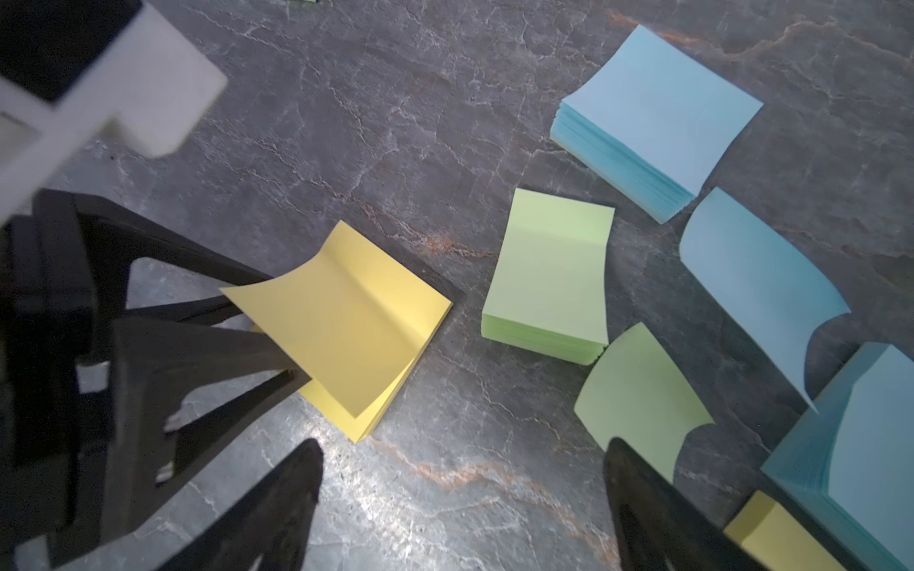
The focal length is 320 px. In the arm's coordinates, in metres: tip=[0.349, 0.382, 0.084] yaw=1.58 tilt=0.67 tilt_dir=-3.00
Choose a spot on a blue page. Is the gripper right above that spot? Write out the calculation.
Blue page: pixel (776, 294)
Where the gripper would land: (475, 413)
Gap right in the image ~ 0.147 m
Gap up in the image ~ 0.055 m
Image right, in the arm's axes = (cos(yaw), sin(yaw)) = (cos(1.58), sin(1.58)) = (-0.009, 1.000)
Image up, in the arm's axes = (-sin(yaw), cos(yaw)) = (-1.000, -0.009)
Move = gap right * image right + gap up * image up = 0.147 * (-0.009, 1.000) + 0.055 * (-1.000, -0.009) = (-0.056, 0.147) m
New position = tip + move = (0.349, 0.382) + (-0.056, 0.147) = (0.293, 0.529) m
Length of the move = sqrt((-0.056)**2 + 0.147**2) = 0.157 m
Lined up (within 0.02 m)? 0.157 >= 0.02, so no
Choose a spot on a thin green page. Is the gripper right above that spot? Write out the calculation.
Thin green page: pixel (639, 403)
Where the gripper would land: (475, 413)
Gap right in the image ~ 0.080 m
Gap up in the image ~ 0.006 m
Image right, in the arm's axes = (cos(yaw), sin(yaw)) = (cos(1.58), sin(1.58)) = (-0.009, 1.000)
Image up, in the arm's axes = (-sin(yaw), cos(yaw)) = (-1.000, -0.009)
Move = gap right * image right + gap up * image up = 0.080 * (-0.009, 1.000) + 0.006 * (-1.000, -0.009) = (-0.007, 0.080) m
New position = tip + move = (0.349, 0.382) + (-0.007, 0.080) = (0.342, 0.462) m
Length of the move = sqrt((-0.007)**2 + 0.080**2) = 0.080 m
Lined up (within 0.02 m)? 0.080 >= 0.02, so no
